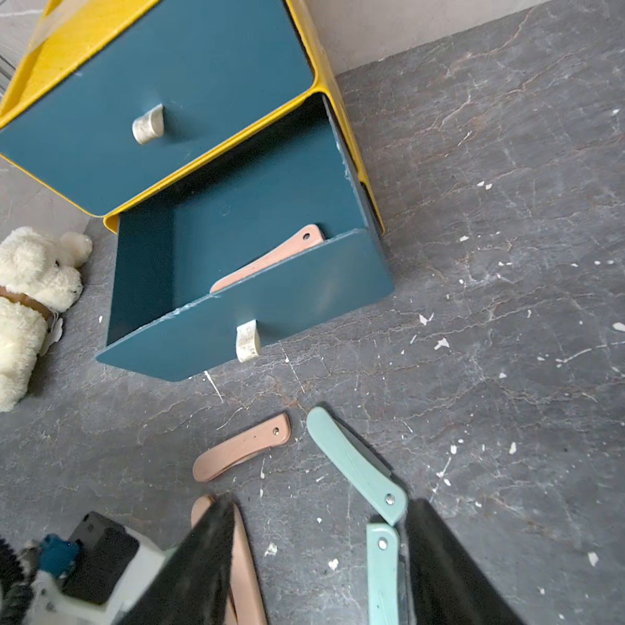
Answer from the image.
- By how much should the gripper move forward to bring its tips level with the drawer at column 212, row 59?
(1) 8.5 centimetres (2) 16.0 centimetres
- 2
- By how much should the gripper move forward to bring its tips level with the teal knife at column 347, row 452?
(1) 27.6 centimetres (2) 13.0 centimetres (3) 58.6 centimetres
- 2
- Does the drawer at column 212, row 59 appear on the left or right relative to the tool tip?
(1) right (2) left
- 2
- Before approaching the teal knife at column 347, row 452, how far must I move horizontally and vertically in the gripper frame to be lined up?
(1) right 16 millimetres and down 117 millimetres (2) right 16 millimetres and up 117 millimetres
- 1
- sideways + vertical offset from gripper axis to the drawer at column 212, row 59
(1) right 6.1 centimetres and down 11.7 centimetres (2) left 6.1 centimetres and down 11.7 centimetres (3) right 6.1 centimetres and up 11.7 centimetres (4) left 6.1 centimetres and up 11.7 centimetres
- 4
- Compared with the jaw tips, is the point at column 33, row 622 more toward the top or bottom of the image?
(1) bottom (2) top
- 1
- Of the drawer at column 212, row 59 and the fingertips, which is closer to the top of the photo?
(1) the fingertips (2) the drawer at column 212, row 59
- 2
